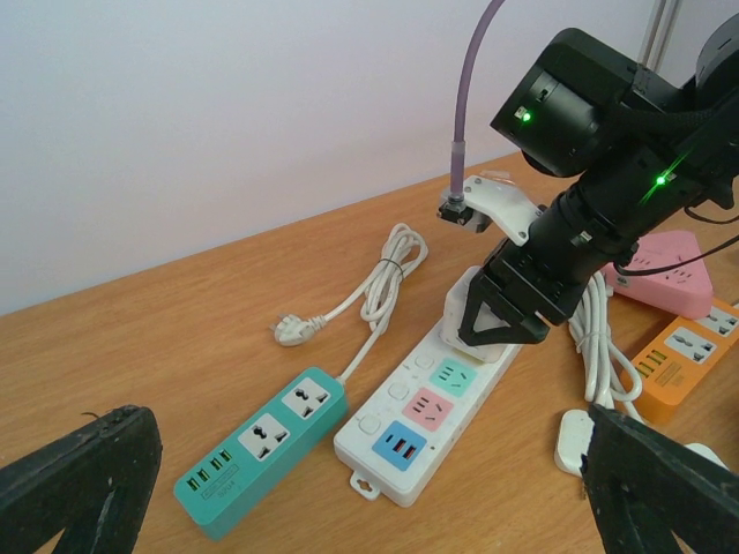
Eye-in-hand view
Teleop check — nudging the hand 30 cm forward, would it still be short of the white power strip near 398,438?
No.
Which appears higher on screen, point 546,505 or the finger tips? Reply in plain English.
In the 2D image, the finger tips appear higher than point 546,505.
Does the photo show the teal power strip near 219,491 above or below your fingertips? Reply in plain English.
In the photo, the teal power strip near 219,491 is below the fingertips.
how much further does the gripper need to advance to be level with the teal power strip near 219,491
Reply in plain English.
Only counting the approach direction, the teal power strip near 219,491 is forward of the fingertip plane by 6.6 in.
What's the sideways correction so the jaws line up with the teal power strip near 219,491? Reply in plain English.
To be in line with the teal power strip near 219,491, the fingertips should slide 4.6 in left.
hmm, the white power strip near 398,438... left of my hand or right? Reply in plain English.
With respect to the fingers, the white power strip near 398,438 is located on the right.
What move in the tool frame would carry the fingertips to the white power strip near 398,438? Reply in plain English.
The fingertips will meet the white power strip near 398,438 after a gripper-frame move of 0.9 in right, 8.4 in down and 8.1 in forward.
